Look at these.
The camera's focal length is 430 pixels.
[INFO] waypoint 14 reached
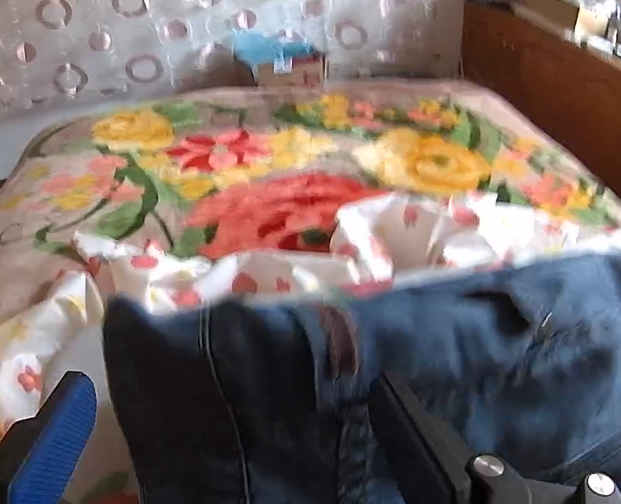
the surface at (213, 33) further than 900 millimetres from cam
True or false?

true

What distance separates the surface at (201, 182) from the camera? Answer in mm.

814 millimetres

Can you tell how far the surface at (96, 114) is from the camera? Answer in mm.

1062 millimetres

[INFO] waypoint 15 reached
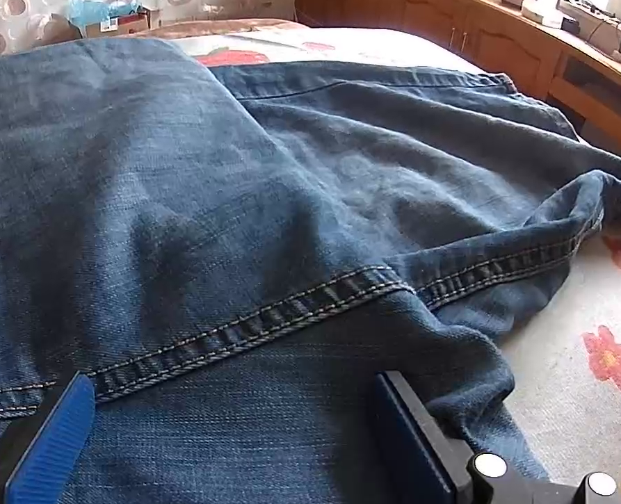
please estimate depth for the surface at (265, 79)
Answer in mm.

277 millimetres

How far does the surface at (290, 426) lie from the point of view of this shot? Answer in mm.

105 millimetres

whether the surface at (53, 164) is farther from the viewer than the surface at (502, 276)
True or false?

false

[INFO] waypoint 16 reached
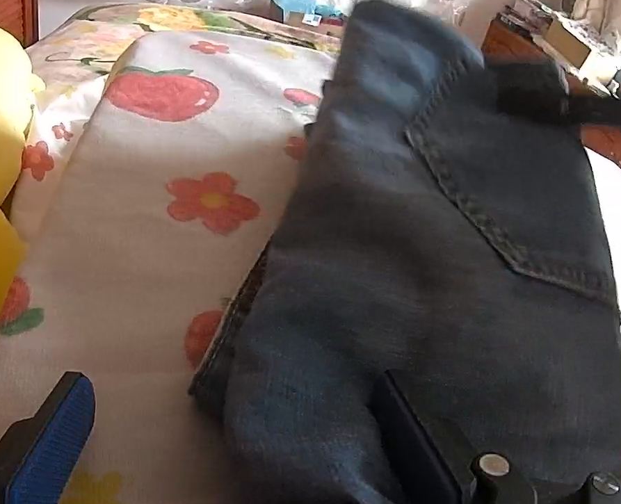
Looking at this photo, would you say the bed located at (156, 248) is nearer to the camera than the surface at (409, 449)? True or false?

false

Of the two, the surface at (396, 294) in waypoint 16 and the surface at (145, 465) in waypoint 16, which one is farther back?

the surface at (396, 294) in waypoint 16

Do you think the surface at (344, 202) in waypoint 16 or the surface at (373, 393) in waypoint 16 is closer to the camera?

the surface at (373, 393) in waypoint 16

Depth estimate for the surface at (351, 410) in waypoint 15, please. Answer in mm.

110 millimetres

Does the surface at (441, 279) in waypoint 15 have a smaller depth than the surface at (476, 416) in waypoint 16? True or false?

false

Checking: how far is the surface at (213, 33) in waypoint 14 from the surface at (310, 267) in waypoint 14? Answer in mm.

1515 millimetres

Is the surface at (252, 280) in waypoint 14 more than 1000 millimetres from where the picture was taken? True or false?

false

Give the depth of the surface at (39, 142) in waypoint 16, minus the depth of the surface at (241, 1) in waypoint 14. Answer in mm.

-1156 millimetres

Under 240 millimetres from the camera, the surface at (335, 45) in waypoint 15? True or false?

false

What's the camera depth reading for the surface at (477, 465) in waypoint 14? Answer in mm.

74 millimetres

